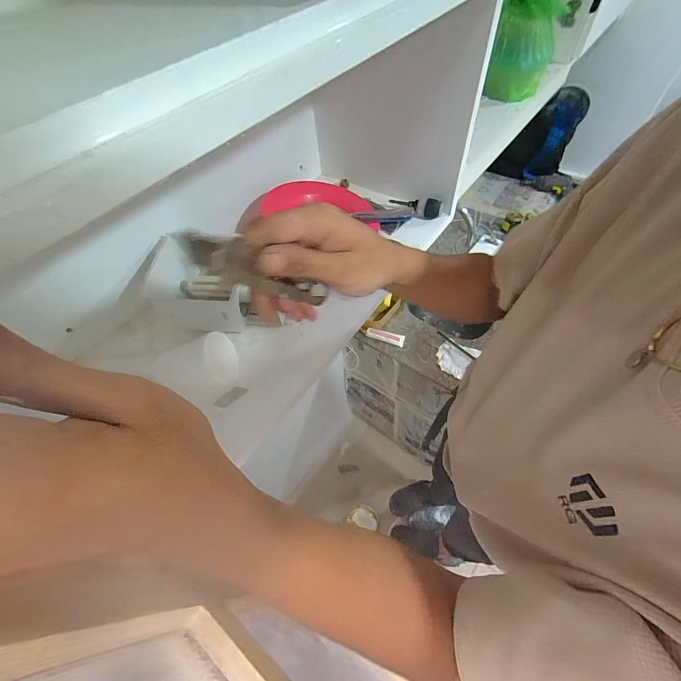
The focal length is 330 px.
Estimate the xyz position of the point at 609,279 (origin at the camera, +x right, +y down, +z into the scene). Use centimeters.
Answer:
(20.9, -4.7, 25.4)

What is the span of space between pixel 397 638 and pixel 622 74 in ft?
7.518

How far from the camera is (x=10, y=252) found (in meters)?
0.159

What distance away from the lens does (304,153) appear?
0.695 metres

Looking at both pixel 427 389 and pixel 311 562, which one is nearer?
pixel 311 562

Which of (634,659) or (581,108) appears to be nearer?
(634,659)

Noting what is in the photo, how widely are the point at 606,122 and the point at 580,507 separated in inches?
83.82

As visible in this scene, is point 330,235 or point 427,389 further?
point 427,389

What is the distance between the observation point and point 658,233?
0.227 m

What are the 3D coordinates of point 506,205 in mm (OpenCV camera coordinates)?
(812, -661, 1602)

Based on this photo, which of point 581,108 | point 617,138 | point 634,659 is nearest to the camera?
point 634,659

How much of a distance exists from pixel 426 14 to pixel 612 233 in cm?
26.3

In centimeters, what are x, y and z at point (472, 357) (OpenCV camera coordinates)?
(46.2, 5.9, 114.3)

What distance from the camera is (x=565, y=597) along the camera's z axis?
0.691 ft

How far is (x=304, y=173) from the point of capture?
2.436 ft

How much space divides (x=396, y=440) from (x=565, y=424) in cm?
163.2

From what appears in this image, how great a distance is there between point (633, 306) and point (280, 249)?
0.836ft

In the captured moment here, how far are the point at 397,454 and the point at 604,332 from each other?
1857 mm

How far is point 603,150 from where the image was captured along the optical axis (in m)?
1.682

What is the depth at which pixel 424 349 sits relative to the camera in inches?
47.66

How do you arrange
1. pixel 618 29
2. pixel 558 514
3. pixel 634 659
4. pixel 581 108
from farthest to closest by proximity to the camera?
pixel 581 108, pixel 618 29, pixel 558 514, pixel 634 659

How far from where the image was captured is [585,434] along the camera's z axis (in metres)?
0.261

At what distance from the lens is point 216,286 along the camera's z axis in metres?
0.521
